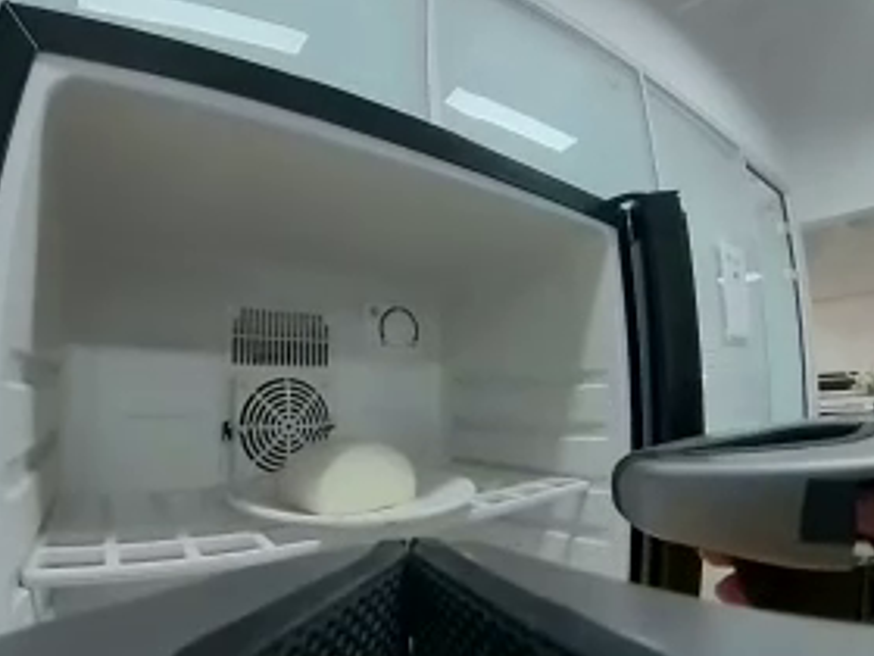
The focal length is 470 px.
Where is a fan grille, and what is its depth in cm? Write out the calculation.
Position in the image: (279, 420)
Opposite edges: (241, 449), (316, 393)
Apparent size = √((316 - 241)² + (449 - 393)²) = 94 px
True size ≈ 7.4 cm
Distance from the camera = focal length · true size / apparent size = 470 · 7.4 / 94 = 37.0 cm
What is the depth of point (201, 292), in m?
0.35
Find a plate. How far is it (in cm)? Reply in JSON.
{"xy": [419, 507], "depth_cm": 25.4}
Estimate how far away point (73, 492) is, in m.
0.27
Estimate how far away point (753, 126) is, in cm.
253.3
